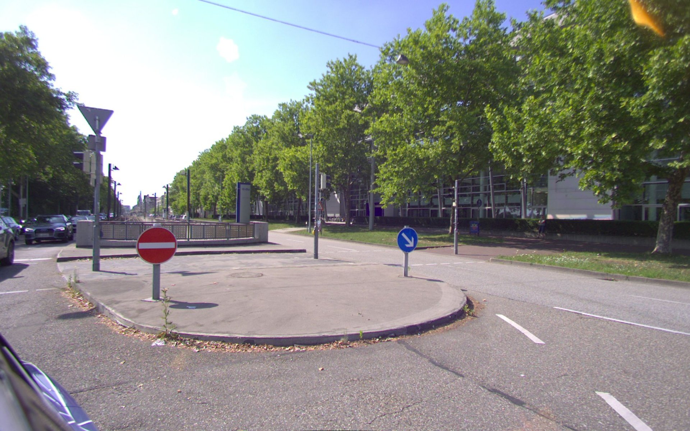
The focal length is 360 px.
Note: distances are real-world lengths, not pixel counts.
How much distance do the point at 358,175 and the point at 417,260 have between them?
26193mm

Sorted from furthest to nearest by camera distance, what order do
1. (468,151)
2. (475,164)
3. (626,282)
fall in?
(475,164) > (468,151) > (626,282)

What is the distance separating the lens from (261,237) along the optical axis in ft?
61.4

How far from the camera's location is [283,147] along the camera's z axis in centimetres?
4265

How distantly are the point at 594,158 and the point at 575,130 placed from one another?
1322mm

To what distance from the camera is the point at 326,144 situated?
3509 cm

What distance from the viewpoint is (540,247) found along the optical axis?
20901mm

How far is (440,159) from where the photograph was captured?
24.1m

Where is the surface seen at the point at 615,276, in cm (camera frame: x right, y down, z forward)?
(850, 187, 1105)

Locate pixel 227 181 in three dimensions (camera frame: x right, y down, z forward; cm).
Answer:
(-1775, -505, 5656)

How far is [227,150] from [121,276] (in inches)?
2263

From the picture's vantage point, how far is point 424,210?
187ft

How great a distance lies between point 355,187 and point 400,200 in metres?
19.5

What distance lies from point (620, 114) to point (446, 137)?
9.13 m

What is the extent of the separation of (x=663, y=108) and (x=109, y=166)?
43.9 meters

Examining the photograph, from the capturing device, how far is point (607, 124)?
1537cm

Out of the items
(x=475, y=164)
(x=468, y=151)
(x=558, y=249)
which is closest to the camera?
(x=558, y=249)

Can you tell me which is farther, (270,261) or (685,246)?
(685,246)

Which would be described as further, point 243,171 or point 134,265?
point 243,171

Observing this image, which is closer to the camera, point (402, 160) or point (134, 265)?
point (134, 265)

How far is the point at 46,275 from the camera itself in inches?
359

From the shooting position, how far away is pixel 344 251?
58.2 ft

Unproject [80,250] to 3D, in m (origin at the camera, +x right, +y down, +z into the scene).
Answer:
(-10.28, 1.41, 14.21)
